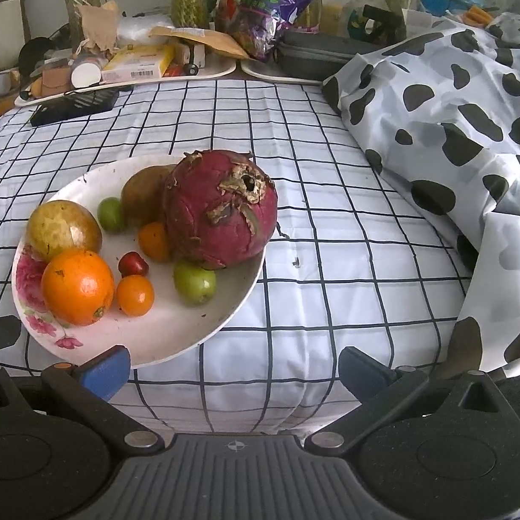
Is the dragon fruit at [219, 199]'s width under 3 centimeters? No
Checking: how far is the red fruit at [132, 264] from the dragon fruit at [219, 199], in cm? Just the number. 9.0
So how far away from us is the red fruit at [132, 264] in this picture, in cm? Just the number. 22.0
